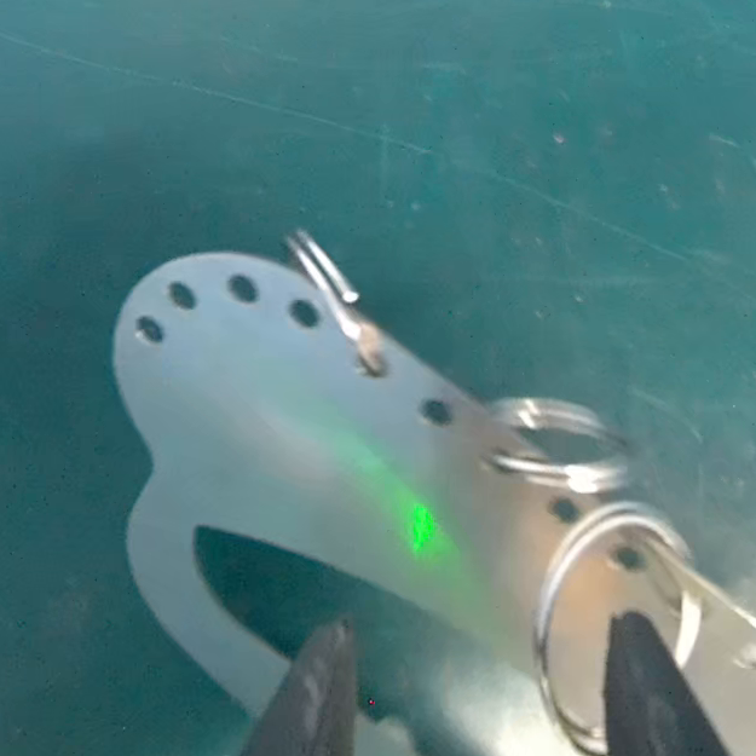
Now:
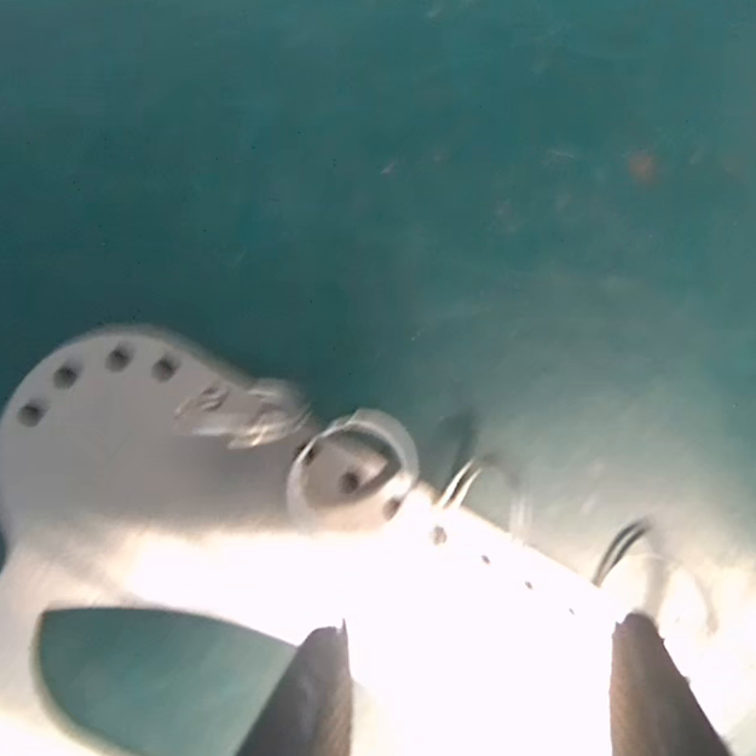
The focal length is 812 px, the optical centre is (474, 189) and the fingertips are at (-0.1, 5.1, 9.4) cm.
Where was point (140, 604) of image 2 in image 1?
[284, 545]
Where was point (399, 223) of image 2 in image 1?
[568, 189]
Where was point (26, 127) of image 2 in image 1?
[229, 68]
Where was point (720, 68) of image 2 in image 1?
out of view
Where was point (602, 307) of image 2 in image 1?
out of view
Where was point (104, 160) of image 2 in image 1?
[302, 104]
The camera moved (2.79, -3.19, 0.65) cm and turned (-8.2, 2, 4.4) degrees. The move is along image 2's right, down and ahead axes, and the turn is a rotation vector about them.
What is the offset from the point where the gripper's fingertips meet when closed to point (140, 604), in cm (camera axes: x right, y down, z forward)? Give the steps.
In image 1: (284, 545)
Lens distortion: small
Corrected for the turn = (284, 545) rotated by (8.2, -2, -4.4) degrees = (287, 430)
Shift in y = 430 − 604 = -174 px
Pixels from centre = 430 − 189 = 241 px
Depth = (focal length × move down − pixels from centre × move ahead) ÷ shift = (812 × (-3.19) − 241 × 0.65) ÷ (-174) = (-2590.28 − 156.65) ÷ (-174) = -2746.93 ÷ (-174) = 15.8 cm
Right of the camera ≈ -6.5 cm
Down from the camera ≈ 7.5 cm
From the fingertips = (right, down, depth) − fingertips = (-6.5, 7.5, 15.8) − (-0.1, 5.1, 9.4) = (-6.4, 2.4, 6.4) cm
Would closing now pinch that exact spot? no
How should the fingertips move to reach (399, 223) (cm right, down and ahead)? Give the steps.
In image 1: (568, 189)
Lens distortion: small
Corrected for the turn = (568, 189) rotated by (8.2, -2, -4.4) degrees = (535, 66)
Shift in y = 66 − 223 = -157 px
Pixels from centre = 66 − 189 = -123 px
Depth = (focal length × move down − pixels from centre × move ahead) ÷ shift = (812 × (-3.19) − (-123) × 0.65) ÷ (-157) = (-2590.28 − (-79.95)) ÷ (-157) = -2510.33 ÷ (-157) = 16.0 cm
Right of the camera = (x − centre x) × depth ÷ focal length = (399 − 474) × 16.0 ÷ 812 = -1.5 cm
Down from the camera = (y − centre y) × depth ÷ focal length = (223 − 189) × 16.0 ÷ 812 = 0.7 cm
From the fingertips = (right, down, depth) − fingertips = (-1.5, 0.7, 16.0) − (-0.1, 5.1, 9.4) = (-1.4, -4.4, 6.6) cm
Would closing now pinch that exact spot? no
